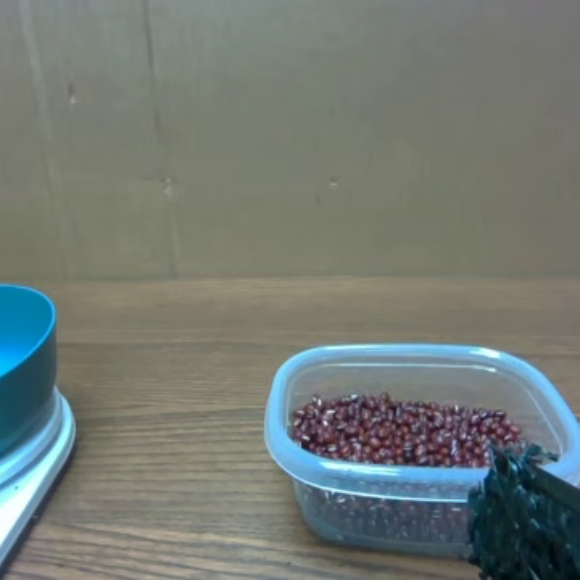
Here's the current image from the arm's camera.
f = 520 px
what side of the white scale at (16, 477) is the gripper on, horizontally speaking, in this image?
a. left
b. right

b

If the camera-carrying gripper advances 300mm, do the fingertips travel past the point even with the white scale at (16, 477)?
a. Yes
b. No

a

